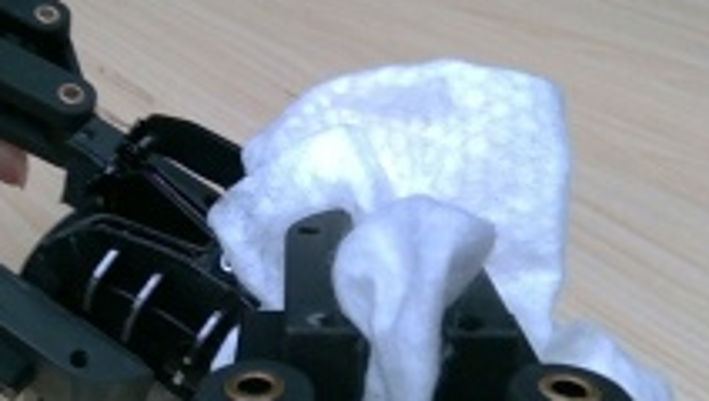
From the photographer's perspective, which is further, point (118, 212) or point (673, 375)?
point (673, 375)

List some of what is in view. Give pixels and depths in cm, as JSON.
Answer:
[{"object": "wipe", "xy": [426, 168], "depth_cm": 10.2}, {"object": "toy car", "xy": [142, 282], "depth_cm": 13.3}]

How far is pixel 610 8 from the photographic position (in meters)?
0.472

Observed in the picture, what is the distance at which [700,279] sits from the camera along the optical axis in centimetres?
29.7

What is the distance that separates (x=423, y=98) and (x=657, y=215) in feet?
0.838

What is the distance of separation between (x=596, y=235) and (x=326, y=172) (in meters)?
0.242

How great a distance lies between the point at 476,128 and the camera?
9.9 centimetres

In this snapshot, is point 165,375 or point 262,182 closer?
point 262,182

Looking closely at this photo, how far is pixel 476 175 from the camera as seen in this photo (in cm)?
10.3

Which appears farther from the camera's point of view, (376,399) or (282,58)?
(282,58)

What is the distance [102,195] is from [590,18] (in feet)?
1.284

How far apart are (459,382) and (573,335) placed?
0.090 feet

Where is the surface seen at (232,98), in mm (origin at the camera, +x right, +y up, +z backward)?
(-69, 57, -403)

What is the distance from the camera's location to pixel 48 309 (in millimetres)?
121

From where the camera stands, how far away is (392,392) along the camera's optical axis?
80 millimetres

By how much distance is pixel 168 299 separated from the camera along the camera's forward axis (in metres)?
0.133

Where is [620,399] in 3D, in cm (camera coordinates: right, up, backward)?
(2.4, -1.8, -6.8)

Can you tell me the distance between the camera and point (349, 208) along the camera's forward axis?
0.325 ft
